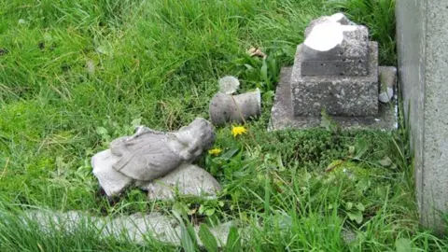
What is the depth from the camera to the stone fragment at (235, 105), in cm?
406.2
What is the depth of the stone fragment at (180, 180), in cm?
359.4
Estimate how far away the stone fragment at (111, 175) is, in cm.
363.3
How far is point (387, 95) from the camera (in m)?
4.03
